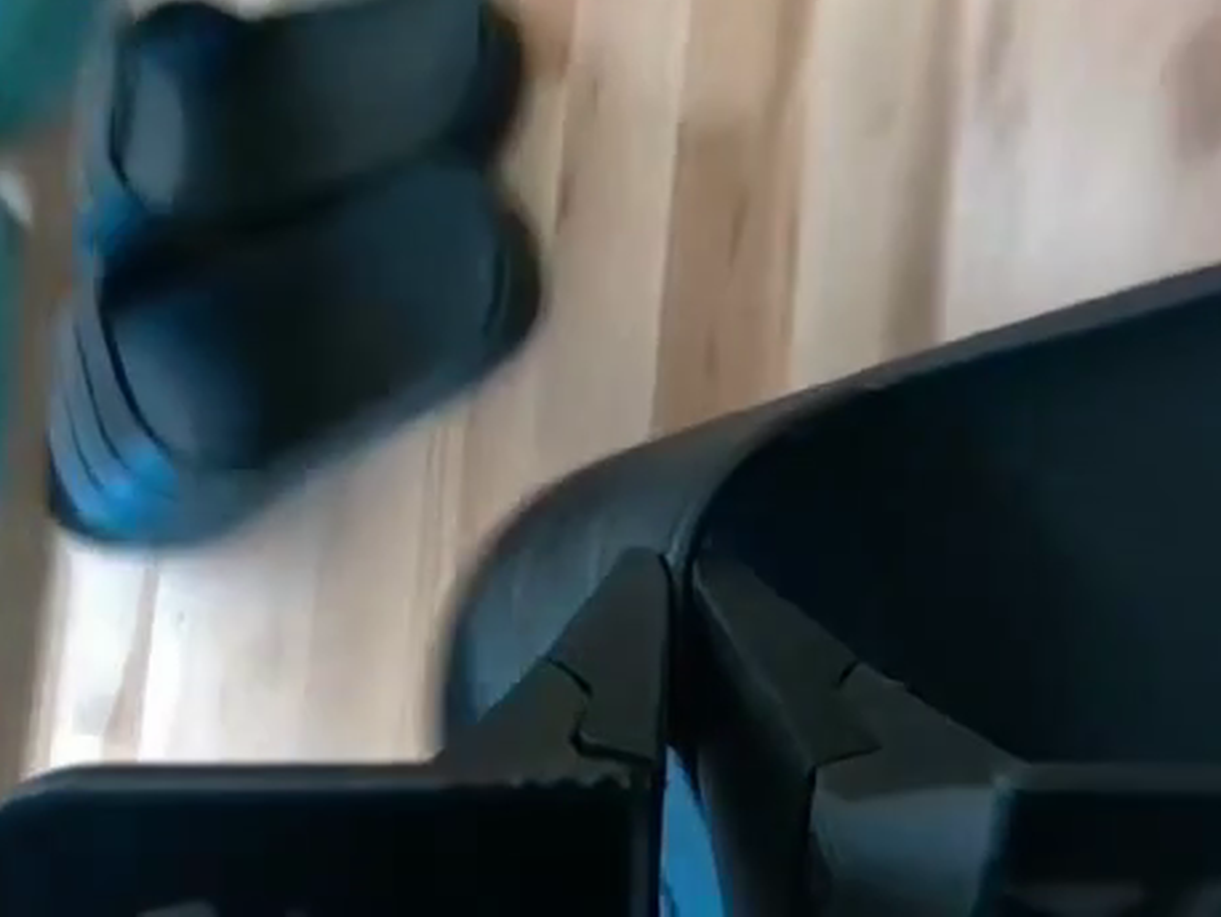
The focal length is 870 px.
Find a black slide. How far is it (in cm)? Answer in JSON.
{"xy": [251, 347], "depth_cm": 31.3}
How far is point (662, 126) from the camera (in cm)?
28.8
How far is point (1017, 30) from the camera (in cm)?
24.6
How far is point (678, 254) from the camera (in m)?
0.282
